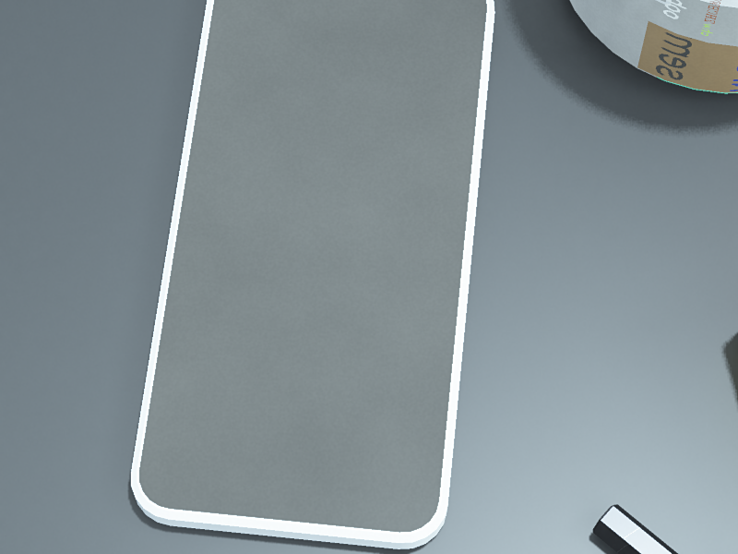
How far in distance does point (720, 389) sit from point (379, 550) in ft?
0.297

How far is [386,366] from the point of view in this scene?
1.599 ft

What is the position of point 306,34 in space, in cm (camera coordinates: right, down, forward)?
(-1.6, -6.1, 52.4)

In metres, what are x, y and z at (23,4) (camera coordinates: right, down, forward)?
(-0.090, -0.071, 0.537)

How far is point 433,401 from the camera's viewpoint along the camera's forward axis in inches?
19.05

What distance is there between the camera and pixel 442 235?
0.501m

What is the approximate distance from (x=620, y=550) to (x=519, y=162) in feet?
0.341

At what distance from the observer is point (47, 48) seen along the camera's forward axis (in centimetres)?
53.2

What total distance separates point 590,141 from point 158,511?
14.4cm

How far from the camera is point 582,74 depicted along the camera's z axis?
52.9 centimetres

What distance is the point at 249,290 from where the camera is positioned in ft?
1.625

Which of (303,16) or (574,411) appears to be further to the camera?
(303,16)

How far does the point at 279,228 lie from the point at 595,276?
0.078 meters

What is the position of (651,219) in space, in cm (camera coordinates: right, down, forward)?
(7.0, -1.4, 51.2)

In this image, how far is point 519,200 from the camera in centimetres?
51.4

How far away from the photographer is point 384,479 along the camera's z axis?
1.562 feet

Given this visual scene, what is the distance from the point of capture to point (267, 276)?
0.497 metres

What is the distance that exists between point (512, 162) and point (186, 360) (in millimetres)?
97

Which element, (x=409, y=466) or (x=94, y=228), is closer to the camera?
(x=409, y=466)

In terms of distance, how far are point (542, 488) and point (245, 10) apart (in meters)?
0.144

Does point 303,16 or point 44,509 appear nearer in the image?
point 44,509
